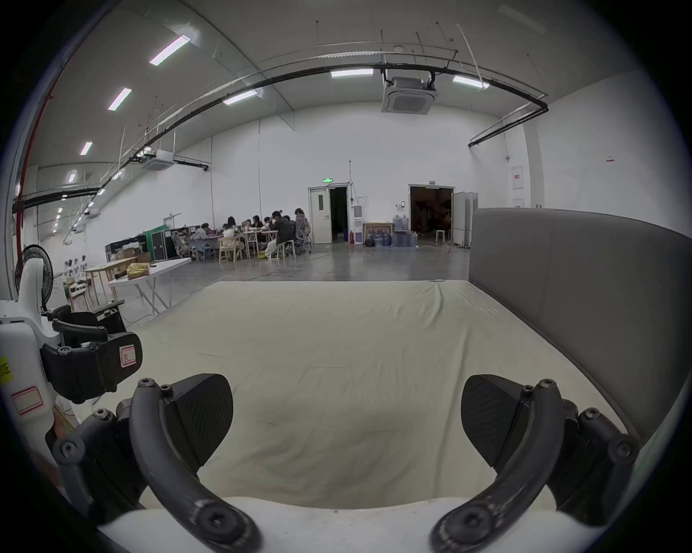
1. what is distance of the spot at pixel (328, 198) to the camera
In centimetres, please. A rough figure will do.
679 cm.
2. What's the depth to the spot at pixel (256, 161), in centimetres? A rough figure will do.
651 cm.
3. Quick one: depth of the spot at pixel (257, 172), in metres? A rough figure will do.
6.63 m.
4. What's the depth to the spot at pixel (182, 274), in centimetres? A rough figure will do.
401 cm.
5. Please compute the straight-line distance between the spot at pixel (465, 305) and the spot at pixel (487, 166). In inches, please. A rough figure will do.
310 in.
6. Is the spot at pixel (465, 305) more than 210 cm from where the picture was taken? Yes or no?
No.
